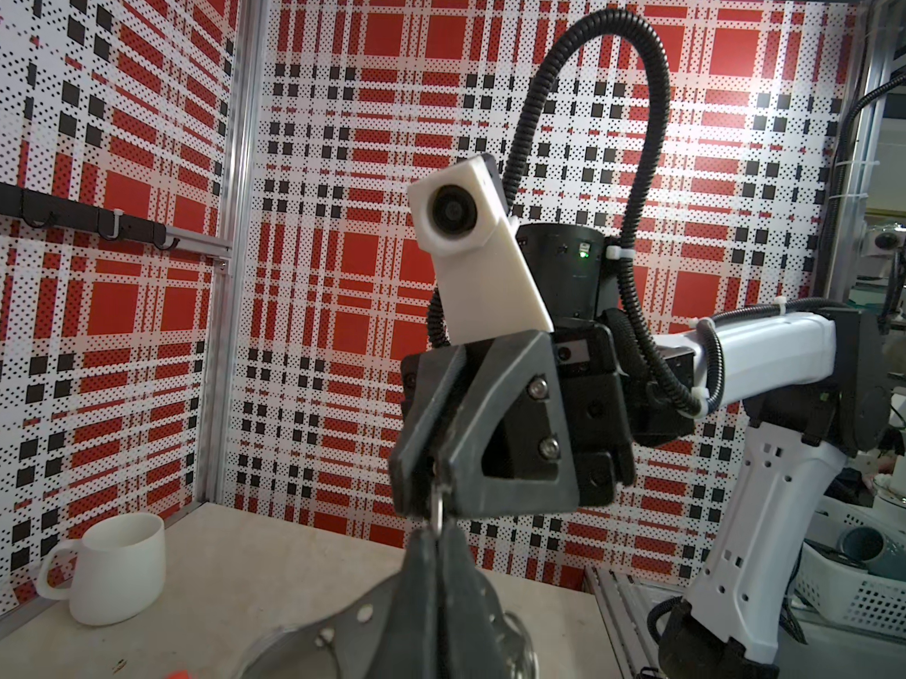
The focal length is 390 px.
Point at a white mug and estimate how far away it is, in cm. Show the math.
Pixel: (117, 585)
Endpoints: (86, 531), (131, 616)
Size in pixels = sqrt((131 - 86)^2 + (616 - 531)^2) = 96 px
Physical size: about 11.1 cm
Distance from the camera = focal length * physical size / size in pixels = 390 * 11.1 / 96 = 45.1 cm
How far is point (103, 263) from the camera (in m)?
0.538
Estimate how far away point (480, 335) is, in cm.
19.3
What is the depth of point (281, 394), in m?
0.781
